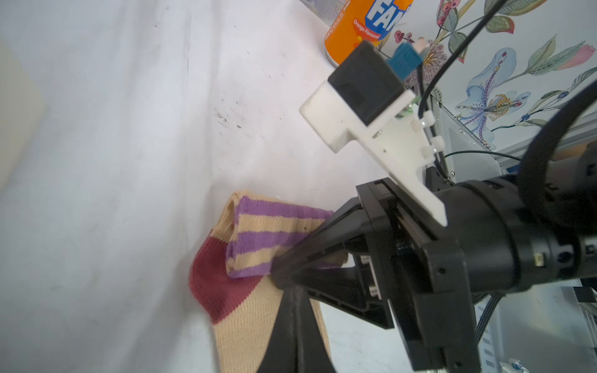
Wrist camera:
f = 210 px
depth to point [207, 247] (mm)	139
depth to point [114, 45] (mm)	167
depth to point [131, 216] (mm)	135
